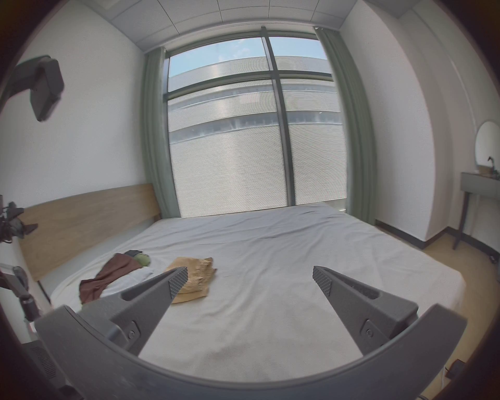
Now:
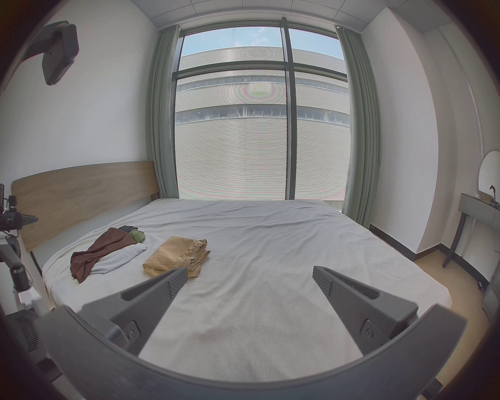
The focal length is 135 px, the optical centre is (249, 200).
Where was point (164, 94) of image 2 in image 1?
[157, 115]
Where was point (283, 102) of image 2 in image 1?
[274, 110]
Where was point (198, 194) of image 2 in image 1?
[200, 211]
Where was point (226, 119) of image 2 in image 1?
[220, 133]
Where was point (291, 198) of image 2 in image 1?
[293, 204]
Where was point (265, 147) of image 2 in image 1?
[260, 156]
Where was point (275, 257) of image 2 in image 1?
[283, 268]
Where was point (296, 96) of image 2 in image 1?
[285, 102]
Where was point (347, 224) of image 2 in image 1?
[351, 224]
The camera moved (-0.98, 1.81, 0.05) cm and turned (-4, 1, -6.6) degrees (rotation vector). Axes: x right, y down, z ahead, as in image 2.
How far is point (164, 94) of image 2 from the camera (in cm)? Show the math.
In image 1: (157, 115)
Lens distortion: too large to triangulate
Depth by eye ~ 114.1 cm
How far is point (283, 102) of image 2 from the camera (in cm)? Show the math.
In image 1: (274, 110)
Lens distortion: too large to triangulate
Depth by eye ~ 135.8 cm
